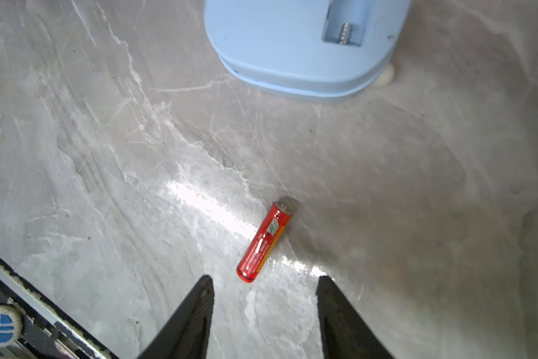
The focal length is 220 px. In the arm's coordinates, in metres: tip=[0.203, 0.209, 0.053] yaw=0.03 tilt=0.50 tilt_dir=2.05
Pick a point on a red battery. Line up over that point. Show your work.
Red battery: at (279, 215)
Going straight down, the gripper lands at: (281, 247)
Gap right in the image ≈ 0.000 m
Gap up in the image ≈ 0.021 m
Image right, in the arm's axes = (cos(yaw), sin(yaw)) = (cos(0.03), sin(0.03)) = (1.000, 0.030)
Image up, in the arm's axes = (-sin(yaw), cos(yaw)) = (-0.030, 1.000)
Move = gap right · image right + gap up · image up = 0.000 · (1.000, 0.030) + 0.021 · (-0.030, 1.000) = (-0.001, 0.021) m
New position = tip + move = (0.203, 0.209) + (-0.001, 0.021) = (0.202, 0.230) m
Length of the move = √((-0.001)² + 0.021²) = 0.021 m
Lined up already (within 0.02 m)? 0.021 ≥ 0.02, so no
